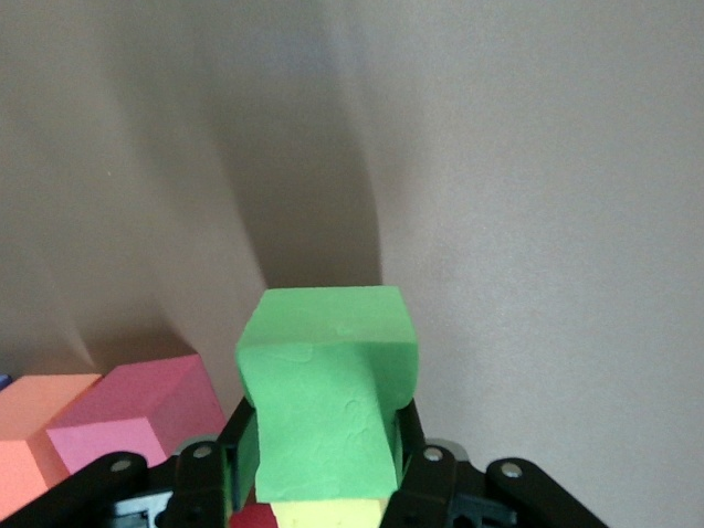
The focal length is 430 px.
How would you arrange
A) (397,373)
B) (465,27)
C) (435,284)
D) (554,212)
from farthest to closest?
(435,284) → (554,212) → (465,27) → (397,373)

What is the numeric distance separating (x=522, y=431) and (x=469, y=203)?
14.7 centimetres

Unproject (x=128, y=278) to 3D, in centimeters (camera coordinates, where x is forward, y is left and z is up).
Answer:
(25.3, 13.2, -0.9)

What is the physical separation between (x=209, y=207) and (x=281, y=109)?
6.5cm

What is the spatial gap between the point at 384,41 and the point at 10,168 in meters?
0.213

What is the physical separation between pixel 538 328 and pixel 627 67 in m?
0.132

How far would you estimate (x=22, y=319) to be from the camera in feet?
0.894

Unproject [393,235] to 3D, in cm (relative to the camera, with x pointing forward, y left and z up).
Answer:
(22.5, -2.2, 1.5)

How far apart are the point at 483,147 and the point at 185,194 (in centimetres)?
15.6

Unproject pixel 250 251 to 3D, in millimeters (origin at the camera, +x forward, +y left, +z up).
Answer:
(237, 56, 7)

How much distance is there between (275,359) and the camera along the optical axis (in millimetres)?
134

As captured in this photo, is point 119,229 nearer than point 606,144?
No

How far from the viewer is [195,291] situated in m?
0.250

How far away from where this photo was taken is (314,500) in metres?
0.146

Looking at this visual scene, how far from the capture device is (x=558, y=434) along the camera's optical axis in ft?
0.841

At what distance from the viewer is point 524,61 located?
0.191 m

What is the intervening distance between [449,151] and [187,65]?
0.438ft

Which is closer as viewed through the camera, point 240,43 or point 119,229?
point 240,43

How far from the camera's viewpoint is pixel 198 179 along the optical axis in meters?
0.227

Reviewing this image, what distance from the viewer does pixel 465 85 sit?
0.645ft

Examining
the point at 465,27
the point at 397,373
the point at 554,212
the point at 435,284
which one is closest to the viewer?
the point at 397,373

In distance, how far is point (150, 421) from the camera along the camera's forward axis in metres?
0.215

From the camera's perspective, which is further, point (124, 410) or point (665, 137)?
point (124, 410)
